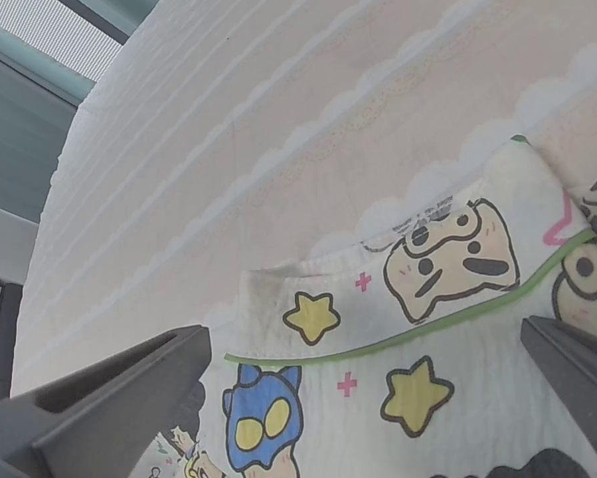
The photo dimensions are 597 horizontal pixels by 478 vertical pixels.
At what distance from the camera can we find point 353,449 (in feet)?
0.343

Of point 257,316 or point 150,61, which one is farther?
point 150,61

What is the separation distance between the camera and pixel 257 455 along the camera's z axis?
123 millimetres

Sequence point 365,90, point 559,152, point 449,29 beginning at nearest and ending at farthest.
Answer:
1. point 559,152
2. point 449,29
3. point 365,90

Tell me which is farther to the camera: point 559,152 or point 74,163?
point 74,163

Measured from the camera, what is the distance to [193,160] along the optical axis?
0.962ft

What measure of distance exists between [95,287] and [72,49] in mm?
1594

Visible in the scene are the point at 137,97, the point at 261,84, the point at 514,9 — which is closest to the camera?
the point at 514,9

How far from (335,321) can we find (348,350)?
0.052 ft

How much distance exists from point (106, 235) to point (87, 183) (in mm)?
250

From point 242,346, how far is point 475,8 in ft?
0.649

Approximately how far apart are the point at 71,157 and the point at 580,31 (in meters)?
1.097

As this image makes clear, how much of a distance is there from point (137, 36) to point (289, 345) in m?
1.100

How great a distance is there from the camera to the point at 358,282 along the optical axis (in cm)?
14.7

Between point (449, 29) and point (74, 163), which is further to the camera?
point (74, 163)

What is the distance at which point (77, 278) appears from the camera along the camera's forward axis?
448 millimetres

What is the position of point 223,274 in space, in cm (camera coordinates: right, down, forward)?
(-4.6, 2.2, 21.6)

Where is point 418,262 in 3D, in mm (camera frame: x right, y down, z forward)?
(46, 10, 130)

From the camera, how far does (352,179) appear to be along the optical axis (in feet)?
0.543

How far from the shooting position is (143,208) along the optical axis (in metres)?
0.342

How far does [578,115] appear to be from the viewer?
0.316 feet

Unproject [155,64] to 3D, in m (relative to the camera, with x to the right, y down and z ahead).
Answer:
(-0.269, -0.298, 0.552)

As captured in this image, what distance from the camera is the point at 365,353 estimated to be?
121 mm
